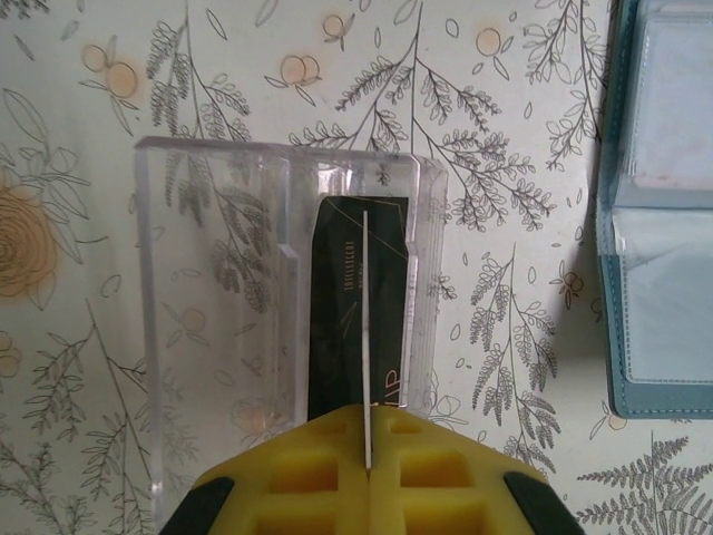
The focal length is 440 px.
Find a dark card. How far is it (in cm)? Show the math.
Position in the image: (335, 317)
Opposite edges: (310, 307), (403, 309)
Span in the image = sqrt((403 - 310)^2 + (309 - 307)^2) = 93 px
True span: about 2.7 cm
Distance = focal length * true span / span in the image = 440 * 2.7 / 93 = 12.8 cm
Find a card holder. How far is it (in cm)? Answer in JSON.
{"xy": [654, 197], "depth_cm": 15.4}
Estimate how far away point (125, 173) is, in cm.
15.7
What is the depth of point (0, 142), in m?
0.153
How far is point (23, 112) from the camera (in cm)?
15.2
